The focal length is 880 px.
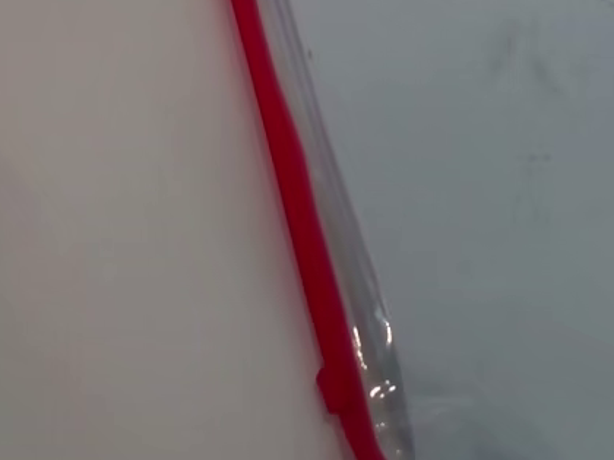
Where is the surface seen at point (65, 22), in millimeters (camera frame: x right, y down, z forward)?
(-65, -56, 245)

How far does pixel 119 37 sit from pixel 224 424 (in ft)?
0.367

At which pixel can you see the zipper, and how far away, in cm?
(285, 148), 25.0 cm

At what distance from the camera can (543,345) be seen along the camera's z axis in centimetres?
24.8

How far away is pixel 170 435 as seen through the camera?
0.654 ft

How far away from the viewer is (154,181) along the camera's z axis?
23.0 centimetres

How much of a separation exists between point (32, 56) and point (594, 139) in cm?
18.3

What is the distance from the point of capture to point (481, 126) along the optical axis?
28.4cm

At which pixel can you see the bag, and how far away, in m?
(556, 219), 0.274 m

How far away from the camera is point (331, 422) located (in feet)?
0.704

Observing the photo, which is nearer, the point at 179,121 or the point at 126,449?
the point at 126,449

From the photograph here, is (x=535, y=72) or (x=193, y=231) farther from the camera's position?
(x=535, y=72)

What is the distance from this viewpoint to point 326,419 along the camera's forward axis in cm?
21.4

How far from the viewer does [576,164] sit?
11.46 inches

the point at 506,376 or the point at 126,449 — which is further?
the point at 506,376

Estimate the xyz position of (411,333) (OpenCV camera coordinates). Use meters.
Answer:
(0.028, 0.028, 0.234)

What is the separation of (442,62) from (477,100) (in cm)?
1.7

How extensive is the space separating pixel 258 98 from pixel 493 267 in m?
0.084

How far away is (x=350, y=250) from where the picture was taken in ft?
0.787
